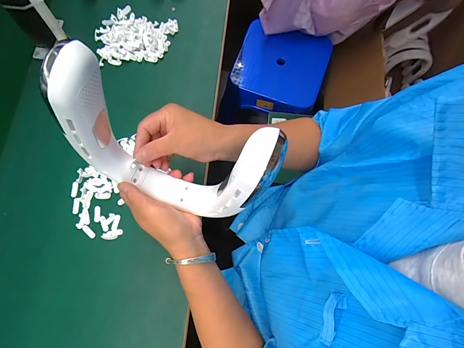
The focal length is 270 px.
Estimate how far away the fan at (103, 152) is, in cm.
27.3
